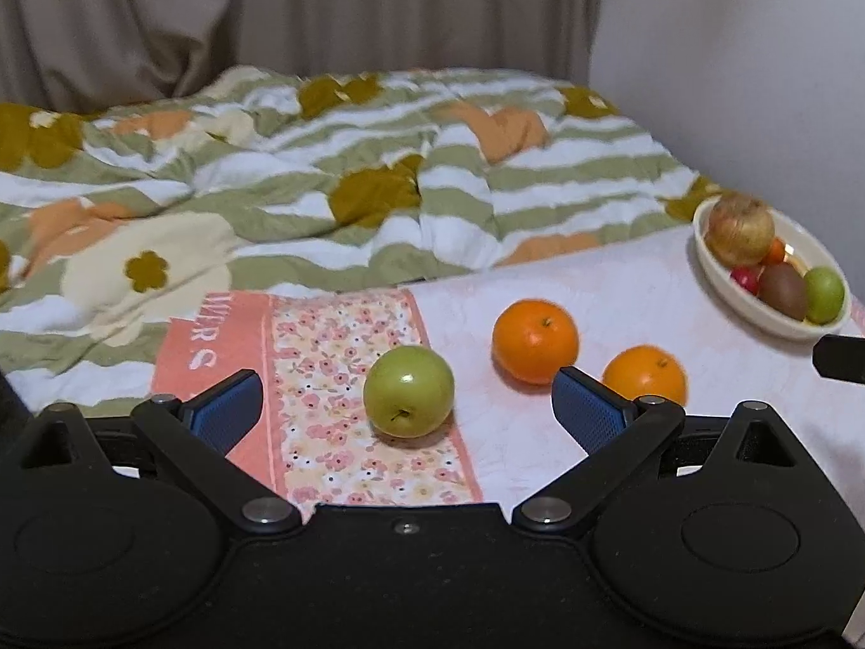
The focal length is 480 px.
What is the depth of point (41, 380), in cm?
48.9
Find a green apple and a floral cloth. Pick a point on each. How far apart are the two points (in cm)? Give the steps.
Green apple: at (408, 391), depth: about 25.0 cm
Floral cloth: at (338, 332), depth: about 33.5 cm
Gap across the image: about 5.3 cm
Depth gap = 33.5 - 25.0 = 8.5 cm
Distance = sqrt(gap across the image^2 + depth gap^2) = sqrt(5.3^2 + 8.5^2) = 10.0 cm
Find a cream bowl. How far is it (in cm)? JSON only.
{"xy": [744, 294], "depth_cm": 32.0}
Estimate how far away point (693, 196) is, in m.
0.683
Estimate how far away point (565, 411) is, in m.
0.129
